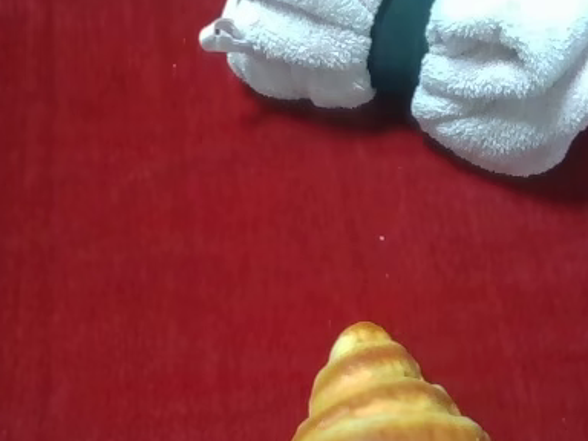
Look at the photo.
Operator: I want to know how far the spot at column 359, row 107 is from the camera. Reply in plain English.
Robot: 481 millimetres, roughly.
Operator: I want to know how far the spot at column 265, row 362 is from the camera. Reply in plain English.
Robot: It's 401 millimetres away.
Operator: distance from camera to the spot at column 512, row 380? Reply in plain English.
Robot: 398 millimetres or so.
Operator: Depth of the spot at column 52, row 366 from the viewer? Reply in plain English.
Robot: 398 millimetres, roughly.
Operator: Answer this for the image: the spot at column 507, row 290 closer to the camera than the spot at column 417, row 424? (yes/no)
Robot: no
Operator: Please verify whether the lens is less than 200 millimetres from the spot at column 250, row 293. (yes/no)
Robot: no
